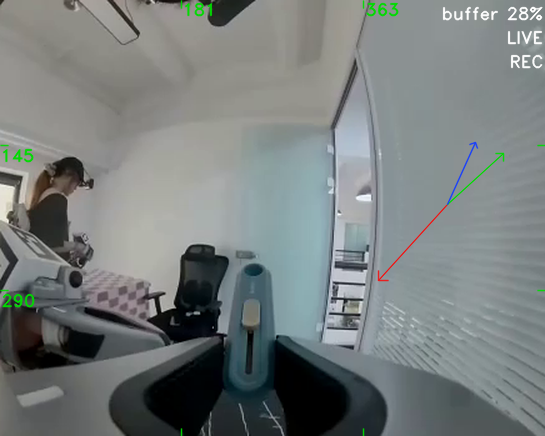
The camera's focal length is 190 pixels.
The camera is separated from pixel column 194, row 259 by 1.74 metres.
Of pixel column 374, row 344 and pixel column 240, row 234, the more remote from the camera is pixel column 240, row 234.
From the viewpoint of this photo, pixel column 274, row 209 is 1.83 metres away.
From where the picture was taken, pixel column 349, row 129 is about 1.79 metres away.
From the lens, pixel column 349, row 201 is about 3.66 metres away.
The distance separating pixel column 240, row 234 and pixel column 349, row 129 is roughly 1.51 metres.
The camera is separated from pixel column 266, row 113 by 2.04 metres.
